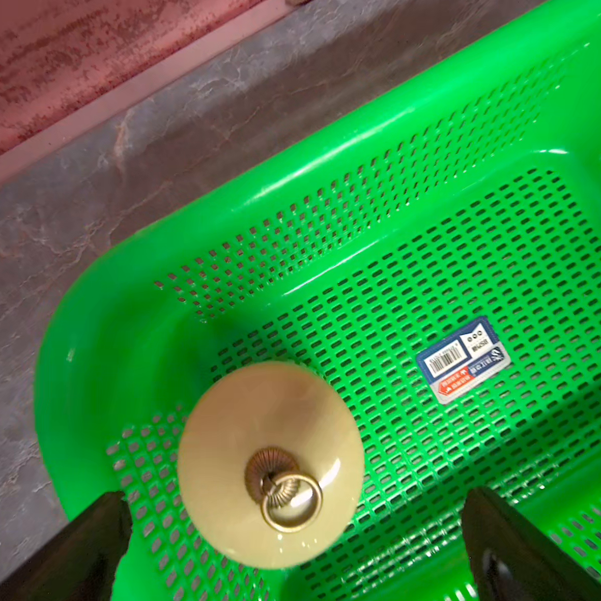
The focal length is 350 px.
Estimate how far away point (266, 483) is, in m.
0.135
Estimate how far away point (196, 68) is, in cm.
27.0
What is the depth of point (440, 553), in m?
0.223
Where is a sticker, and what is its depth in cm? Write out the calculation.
Position in the image: (467, 357)
Opposite edges: (428, 381), (498, 339)
Size in pixels = √((498 − 428)² + (381 − 339)²) = 82 px
True size ≈ 5.5 cm
Depth = focal length × true size / size in pixels = 350 × 5.5 / 82 = 23.5 cm
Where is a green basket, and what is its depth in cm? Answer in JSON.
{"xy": [560, 190], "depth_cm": 24.6}
